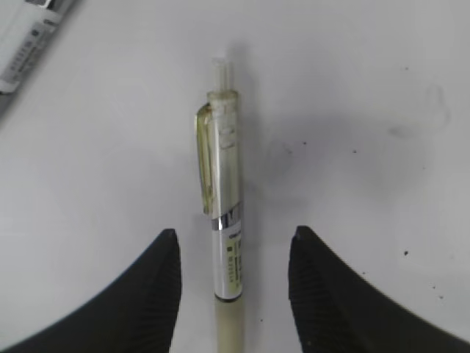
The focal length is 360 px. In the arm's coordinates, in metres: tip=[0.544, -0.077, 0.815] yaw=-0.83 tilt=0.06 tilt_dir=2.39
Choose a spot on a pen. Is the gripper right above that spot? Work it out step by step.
Pen: at (217, 118)
Going straight down, the gripper lands at: (234, 212)
Offset right in the image: about -0.005 m
Offset up in the image: about 0.036 m
Image right, in the arm's axes = (cos(yaw), sin(yaw)) = (cos(-0.83), sin(-0.83)) = (0.675, -0.738)
Image up, in the arm's axes = (-sin(yaw), cos(yaw)) = (0.738, 0.675)
Move = offset right * image right + offset up * image up = -0.005 * (0.675, -0.738) + 0.036 * (0.738, 0.675) = (0.023, 0.028) m
Target = tip + move = (0.544, -0.077) + (0.023, 0.028) = (0.567, -0.049) m
Distance to move = sqrt(0.023^2 + 0.028^2) = 0.036 m
Lined up (within 0.02 m)? 0.036 >= 0.02, so no
